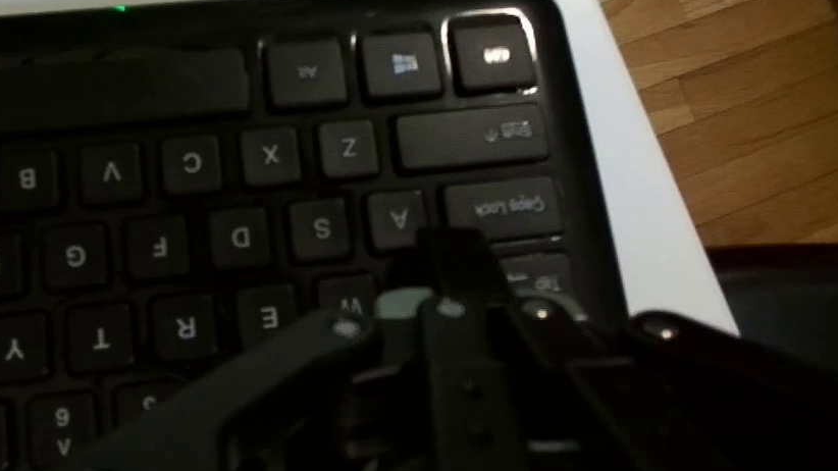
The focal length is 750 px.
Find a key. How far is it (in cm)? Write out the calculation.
Location: (398, 217)
Edges: (369, 223), (425, 217)
Apparent span = √((425 - 369)² + (223 - 217)²) = 56 px
Real span ≈ 1.3 cm
Depth = focal length × real span / apparent span = 750 × 1.3 / 56 = 17.4 cm
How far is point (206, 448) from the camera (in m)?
0.09
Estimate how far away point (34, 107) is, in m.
0.18
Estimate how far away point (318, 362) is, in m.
0.11
